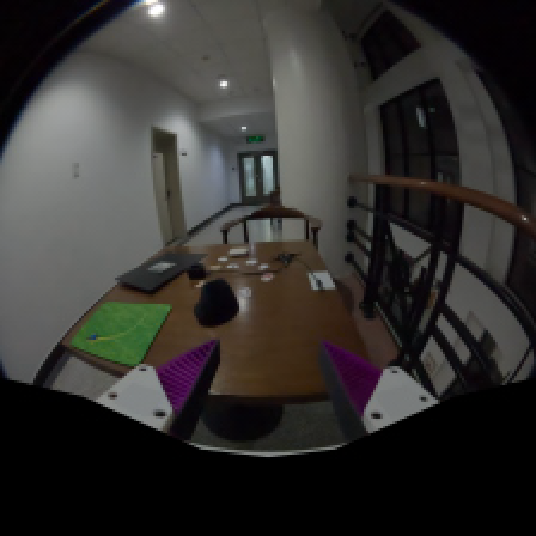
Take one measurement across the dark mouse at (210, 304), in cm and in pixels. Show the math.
Physical size ≈ 9.3 cm
Edge pixels: (194, 313), (233, 294)
Size in pixels = √((233 - 194)² + (313 - 294)²) = 43 px
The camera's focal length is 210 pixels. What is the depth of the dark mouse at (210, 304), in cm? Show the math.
Depth = focal length × physical size / size in pixels = 210 × 9.3 / 43 = 45.4 cm
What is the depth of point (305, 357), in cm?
31.9
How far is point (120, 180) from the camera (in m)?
1.836
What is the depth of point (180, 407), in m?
0.066
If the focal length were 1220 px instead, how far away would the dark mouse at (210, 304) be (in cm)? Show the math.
Depth = focal length × physical size / size in pixels = 1220 × 9.3 / 43 = 263.9 cm
